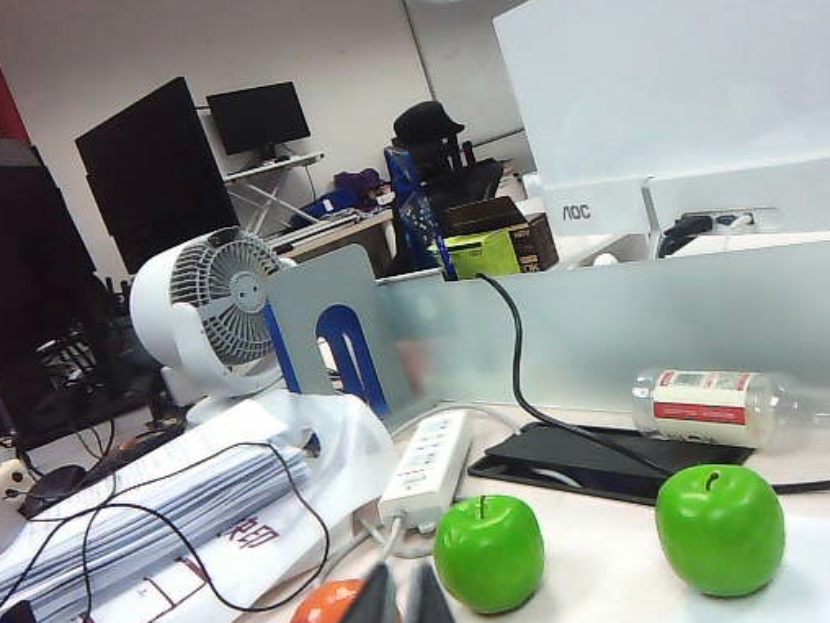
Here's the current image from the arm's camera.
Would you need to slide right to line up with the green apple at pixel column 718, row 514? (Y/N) Y
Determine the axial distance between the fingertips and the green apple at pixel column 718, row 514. Approximately 256 mm.
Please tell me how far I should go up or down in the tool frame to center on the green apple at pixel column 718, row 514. Down 276 mm.
